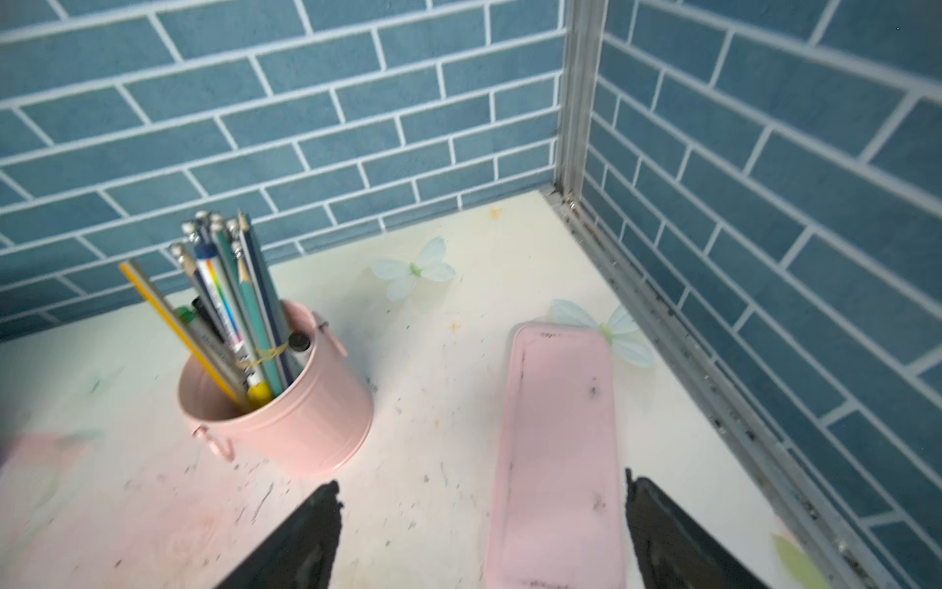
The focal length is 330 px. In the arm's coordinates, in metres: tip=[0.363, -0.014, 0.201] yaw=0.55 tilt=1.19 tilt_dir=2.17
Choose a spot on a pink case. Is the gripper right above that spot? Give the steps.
Pink case: at (556, 433)
Going straight down, the gripper lands at: (507, 566)
Gap right in the picture ≈ 0.044 m
Gap up in the picture ≈ 0.081 m
Picture right, in the arm's axes = (cos(yaw), sin(yaw)) = (cos(0.55), sin(0.55)) = (0.853, 0.523)
Picture up, in the arm's axes = (-sin(yaw), cos(yaw)) = (-0.523, 0.853)
Move = gap right × picture right + gap up × picture up = 0.044 × (0.853, 0.523) + 0.081 × (-0.523, 0.853) = (-0.005, 0.092) m
Goal = tip + move = (0.363, -0.014) + (-0.005, 0.092) = (0.358, 0.078) m
Length of the move = √((-0.005)² + 0.092²) = 0.092 m
Lined up (within 0.02 m)? 0.092 ≥ 0.02, so no
